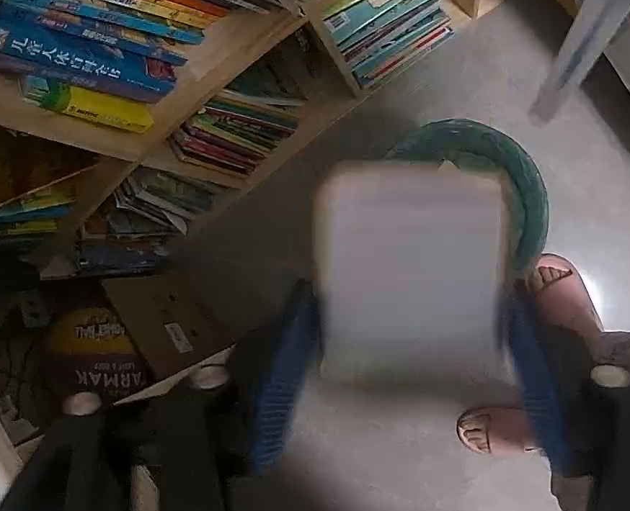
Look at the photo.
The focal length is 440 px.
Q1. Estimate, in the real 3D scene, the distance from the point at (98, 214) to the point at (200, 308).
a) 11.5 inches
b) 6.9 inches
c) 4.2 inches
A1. a

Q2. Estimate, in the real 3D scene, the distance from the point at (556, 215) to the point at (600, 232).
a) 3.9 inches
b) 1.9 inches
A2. a

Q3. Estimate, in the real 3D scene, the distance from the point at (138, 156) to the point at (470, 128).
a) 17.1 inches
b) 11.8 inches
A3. a

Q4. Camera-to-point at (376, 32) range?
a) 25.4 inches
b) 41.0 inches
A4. a

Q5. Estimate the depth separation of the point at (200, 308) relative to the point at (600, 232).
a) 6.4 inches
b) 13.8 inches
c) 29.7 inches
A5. a

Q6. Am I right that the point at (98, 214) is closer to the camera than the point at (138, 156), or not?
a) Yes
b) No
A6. b

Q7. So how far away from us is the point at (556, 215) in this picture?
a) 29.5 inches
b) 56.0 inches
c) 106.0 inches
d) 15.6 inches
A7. a

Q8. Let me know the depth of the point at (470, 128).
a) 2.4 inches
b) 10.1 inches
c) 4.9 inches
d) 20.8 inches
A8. d

